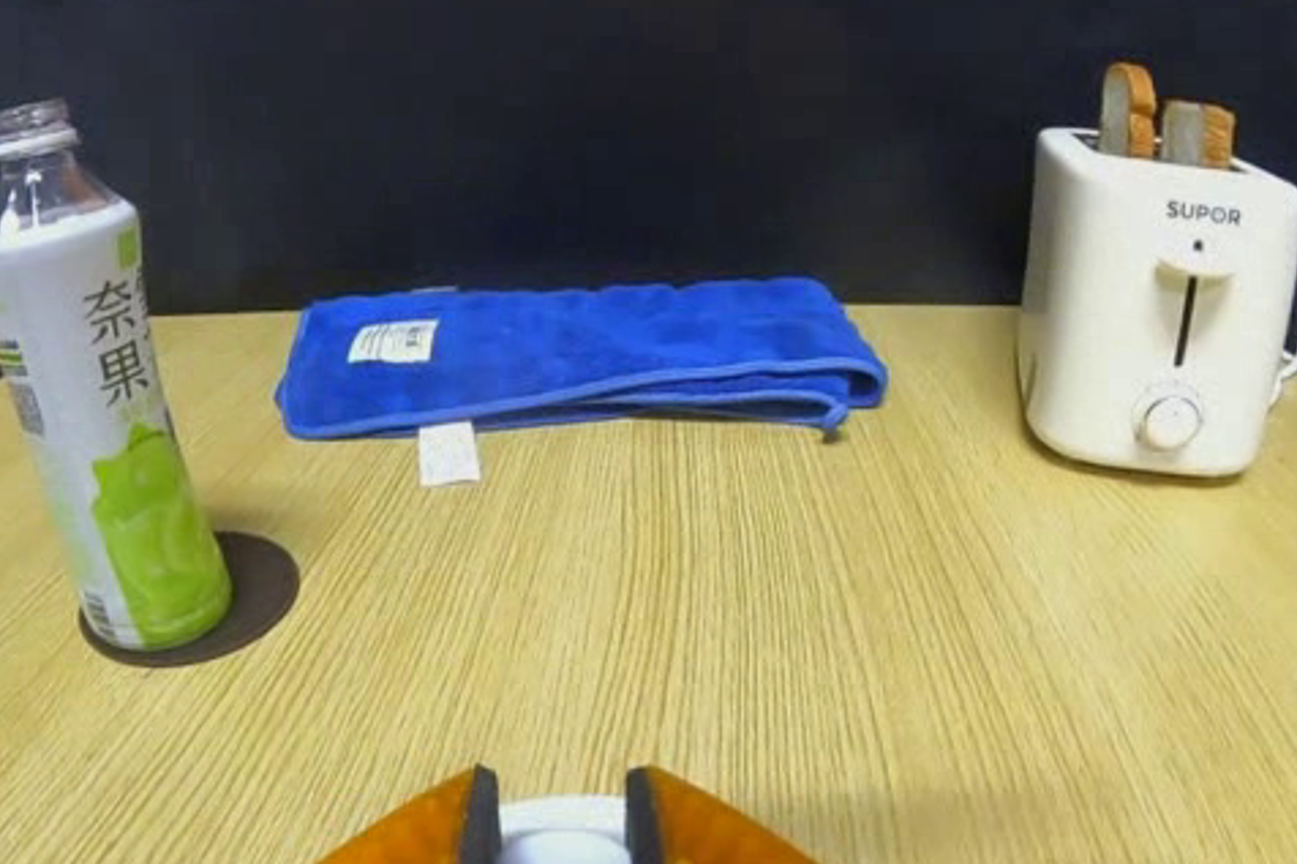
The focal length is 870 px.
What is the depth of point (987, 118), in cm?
52.7
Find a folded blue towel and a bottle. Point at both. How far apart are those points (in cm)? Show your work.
Folded blue towel: at (584, 358), depth ≈ 50.6 cm
Bottle: at (94, 393), depth ≈ 25.3 cm
Offset in the image plane ≈ 16.9 cm
Depth offset = 50.6 - 25.3 = 25.3 cm
Distance = √(offset in the image plane² + depth offset²) = √(16.9² + 25.3²) = 30.4 cm
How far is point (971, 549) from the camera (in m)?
0.33
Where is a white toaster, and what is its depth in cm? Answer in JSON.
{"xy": [1164, 298], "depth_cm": 32.6}
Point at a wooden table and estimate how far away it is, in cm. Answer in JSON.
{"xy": [1115, 707], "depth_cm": 22.6}
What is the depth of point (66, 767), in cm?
23.1
